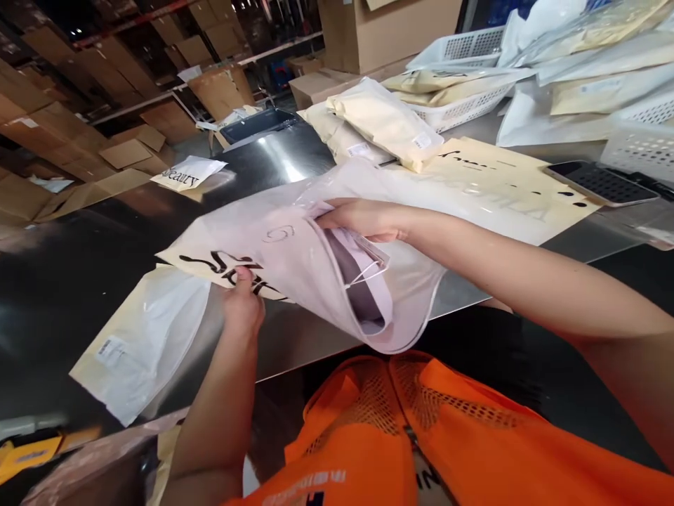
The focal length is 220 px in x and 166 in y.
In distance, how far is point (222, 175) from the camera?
34.10 inches

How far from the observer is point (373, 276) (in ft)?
0.749

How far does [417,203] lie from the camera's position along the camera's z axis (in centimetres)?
48.3

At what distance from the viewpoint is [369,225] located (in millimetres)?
215

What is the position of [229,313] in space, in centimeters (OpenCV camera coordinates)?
(-13.9, 10.4, 27.3)

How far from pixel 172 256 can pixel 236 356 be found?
18.4 centimetres

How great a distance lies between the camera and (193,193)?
844mm

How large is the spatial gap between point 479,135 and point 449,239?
31.56 inches

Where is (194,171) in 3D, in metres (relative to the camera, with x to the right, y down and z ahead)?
(-0.571, -0.437, 0.812)

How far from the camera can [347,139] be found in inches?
24.41

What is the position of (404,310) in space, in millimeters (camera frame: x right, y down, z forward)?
(77, 89, 276)

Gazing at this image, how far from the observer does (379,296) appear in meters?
0.224

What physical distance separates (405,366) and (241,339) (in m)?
0.281

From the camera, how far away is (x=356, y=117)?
20.57 inches

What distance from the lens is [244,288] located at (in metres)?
0.274
